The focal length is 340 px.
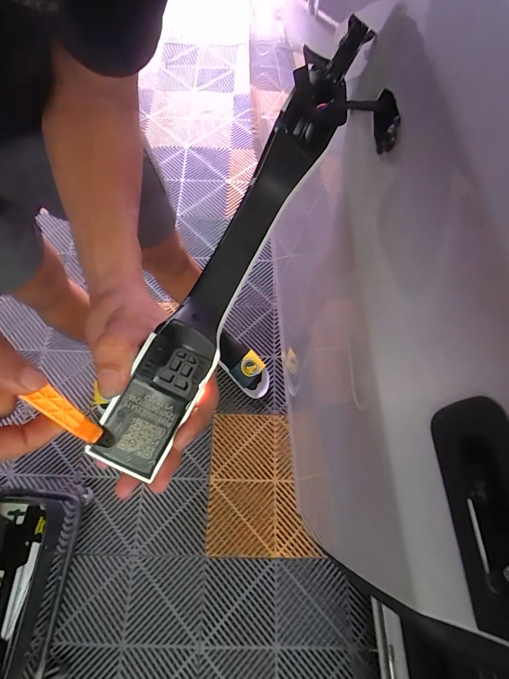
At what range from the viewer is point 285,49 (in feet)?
3.004

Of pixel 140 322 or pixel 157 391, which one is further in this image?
pixel 140 322

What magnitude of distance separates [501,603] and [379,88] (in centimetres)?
27.6

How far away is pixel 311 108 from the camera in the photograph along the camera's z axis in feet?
0.748

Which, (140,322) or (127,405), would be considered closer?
(127,405)

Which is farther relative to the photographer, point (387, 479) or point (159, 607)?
point (159, 607)

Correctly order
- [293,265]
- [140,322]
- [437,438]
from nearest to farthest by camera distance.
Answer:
[437,438], [140,322], [293,265]

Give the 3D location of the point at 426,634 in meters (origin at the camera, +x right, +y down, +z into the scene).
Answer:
(0.325, 0.558, 0.638)

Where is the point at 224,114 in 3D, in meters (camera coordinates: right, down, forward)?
(-0.151, -1.119, 1.683)

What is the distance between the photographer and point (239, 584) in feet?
3.047

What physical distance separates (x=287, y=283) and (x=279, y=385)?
20.31 inches

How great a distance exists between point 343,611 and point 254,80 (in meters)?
1.487

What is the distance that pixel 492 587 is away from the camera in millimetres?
135

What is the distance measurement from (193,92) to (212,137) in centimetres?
35.7

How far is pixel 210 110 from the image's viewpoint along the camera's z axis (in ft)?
5.594

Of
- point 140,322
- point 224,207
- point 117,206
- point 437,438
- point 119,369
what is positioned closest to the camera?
point 437,438

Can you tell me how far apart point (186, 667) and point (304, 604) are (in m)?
0.330

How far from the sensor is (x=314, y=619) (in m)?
0.886

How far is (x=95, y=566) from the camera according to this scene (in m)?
0.919

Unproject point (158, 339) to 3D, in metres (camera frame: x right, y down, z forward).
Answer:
(-0.057, 0.000, 0.201)

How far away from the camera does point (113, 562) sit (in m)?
0.925

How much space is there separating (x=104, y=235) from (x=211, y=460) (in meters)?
0.881

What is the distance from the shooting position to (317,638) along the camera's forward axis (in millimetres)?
869
